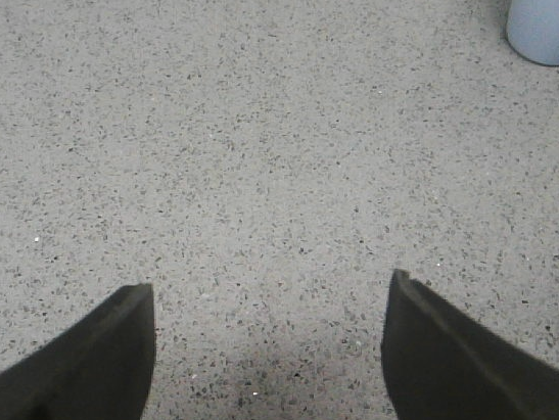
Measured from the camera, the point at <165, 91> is 0.324 m away.
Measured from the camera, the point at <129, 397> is 0.099 m away.
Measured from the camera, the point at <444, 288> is 0.267 m away.
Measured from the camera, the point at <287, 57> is 0.341 m away.
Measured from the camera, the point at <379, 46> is 0.349 m away.
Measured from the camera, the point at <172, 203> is 0.285 m away.
